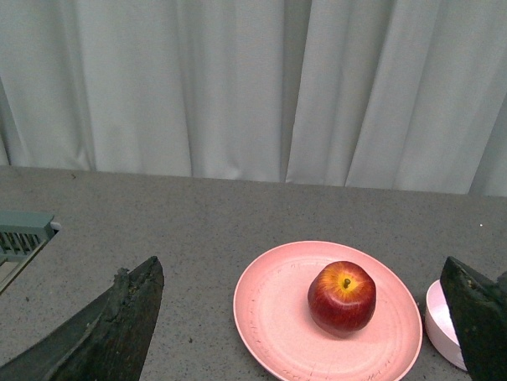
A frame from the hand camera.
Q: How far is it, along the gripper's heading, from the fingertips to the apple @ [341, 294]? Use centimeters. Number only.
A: 19.1
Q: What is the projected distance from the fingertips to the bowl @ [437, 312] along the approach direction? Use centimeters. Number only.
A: 21.4
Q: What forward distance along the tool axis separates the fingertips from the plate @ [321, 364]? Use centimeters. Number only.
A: 15.4
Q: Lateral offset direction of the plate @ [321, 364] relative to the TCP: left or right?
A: right
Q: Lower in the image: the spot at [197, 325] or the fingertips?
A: the spot at [197, 325]
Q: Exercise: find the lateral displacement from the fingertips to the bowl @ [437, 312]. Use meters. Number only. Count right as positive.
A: 0.202
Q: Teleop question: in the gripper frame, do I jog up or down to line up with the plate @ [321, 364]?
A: down
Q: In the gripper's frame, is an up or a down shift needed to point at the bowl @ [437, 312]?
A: down
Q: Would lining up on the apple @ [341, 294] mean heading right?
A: yep
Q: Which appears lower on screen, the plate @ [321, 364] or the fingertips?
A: the plate @ [321, 364]
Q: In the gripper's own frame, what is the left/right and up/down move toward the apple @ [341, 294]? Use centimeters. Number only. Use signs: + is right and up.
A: (7.1, -20.0)
